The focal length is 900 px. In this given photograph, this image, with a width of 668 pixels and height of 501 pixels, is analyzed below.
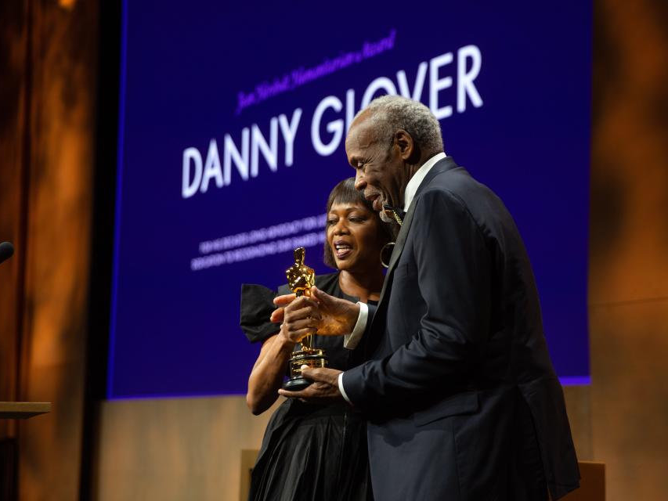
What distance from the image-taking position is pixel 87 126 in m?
6.12

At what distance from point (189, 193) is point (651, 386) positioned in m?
3.17

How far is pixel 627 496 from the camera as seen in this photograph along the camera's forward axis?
2.93 m

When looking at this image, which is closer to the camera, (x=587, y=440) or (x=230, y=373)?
(x=587, y=440)

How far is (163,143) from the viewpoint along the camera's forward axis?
18.6ft

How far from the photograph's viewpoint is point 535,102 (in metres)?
3.40

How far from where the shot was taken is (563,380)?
10.7 feet

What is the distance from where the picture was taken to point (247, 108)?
501 cm

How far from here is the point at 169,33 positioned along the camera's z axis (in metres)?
5.75

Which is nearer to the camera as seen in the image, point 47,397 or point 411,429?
point 411,429

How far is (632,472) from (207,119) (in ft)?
10.8

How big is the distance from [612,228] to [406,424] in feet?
5.07

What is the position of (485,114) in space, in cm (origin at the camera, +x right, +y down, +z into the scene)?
(61, -55, 362)

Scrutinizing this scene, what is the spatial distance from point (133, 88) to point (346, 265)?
3928 millimetres

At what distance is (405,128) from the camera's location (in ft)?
6.65

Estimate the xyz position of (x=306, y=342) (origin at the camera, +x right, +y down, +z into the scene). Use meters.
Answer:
(-0.07, 0.22, 2.17)

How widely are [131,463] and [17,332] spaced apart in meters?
1.51

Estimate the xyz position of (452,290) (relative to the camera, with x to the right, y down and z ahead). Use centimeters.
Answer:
(23, 8, 173)

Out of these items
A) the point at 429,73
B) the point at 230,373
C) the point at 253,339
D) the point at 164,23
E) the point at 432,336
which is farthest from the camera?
the point at 164,23

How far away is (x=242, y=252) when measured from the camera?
4.85 m

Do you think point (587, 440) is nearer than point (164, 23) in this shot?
Yes

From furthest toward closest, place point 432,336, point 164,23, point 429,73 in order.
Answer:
point 164,23, point 429,73, point 432,336

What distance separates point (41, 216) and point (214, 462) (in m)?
2.48
